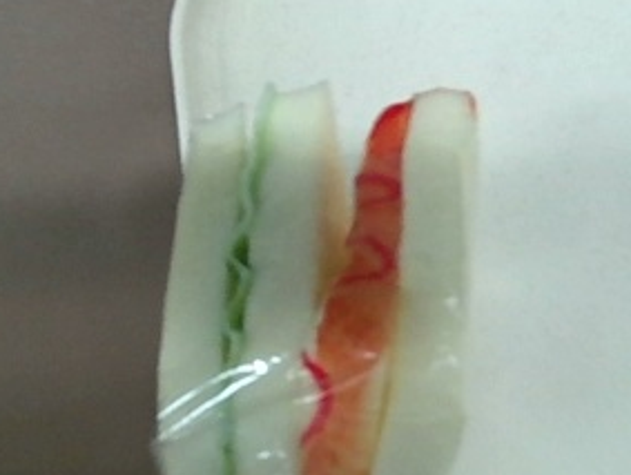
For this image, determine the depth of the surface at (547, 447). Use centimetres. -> 26.7 cm
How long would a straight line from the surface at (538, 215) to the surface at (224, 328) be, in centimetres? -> 13.1 cm
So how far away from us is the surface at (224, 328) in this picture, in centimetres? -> 15.1 cm
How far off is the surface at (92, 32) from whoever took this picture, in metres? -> 0.264 m
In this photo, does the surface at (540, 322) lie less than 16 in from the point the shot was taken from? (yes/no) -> yes
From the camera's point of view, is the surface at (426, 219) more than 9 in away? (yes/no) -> no
